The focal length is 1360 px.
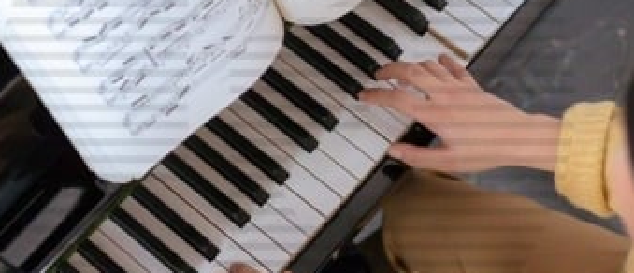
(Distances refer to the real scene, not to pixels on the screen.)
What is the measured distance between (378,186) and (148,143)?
29 cm

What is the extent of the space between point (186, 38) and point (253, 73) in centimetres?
12

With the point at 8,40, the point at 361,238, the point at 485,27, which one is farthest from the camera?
the point at 361,238

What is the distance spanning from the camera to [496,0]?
1306 millimetres

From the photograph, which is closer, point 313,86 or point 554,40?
point 313,86

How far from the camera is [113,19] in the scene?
0.92 m

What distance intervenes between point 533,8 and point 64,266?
0.52 metres

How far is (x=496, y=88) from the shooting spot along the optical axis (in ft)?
6.24

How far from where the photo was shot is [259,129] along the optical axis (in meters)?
1.22

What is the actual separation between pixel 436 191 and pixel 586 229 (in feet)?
0.56

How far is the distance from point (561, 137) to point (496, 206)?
0.22m

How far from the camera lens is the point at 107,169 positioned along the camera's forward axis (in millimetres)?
1037

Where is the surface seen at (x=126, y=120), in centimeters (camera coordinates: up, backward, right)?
(1, -100, -14)

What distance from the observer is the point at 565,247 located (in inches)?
53.0

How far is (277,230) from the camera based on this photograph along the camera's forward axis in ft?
3.95

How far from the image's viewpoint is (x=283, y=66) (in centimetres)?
124

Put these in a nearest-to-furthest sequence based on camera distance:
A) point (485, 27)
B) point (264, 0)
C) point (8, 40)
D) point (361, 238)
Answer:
point (8, 40)
point (264, 0)
point (485, 27)
point (361, 238)

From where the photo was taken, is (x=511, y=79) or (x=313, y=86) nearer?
(x=313, y=86)

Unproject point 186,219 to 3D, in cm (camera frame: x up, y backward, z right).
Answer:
(-7, -119, -11)

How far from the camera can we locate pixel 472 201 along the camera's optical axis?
144cm

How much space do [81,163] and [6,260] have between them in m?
0.10

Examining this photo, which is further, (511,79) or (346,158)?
(511,79)

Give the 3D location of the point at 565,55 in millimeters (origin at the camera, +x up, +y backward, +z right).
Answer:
(116, -1952, 355)
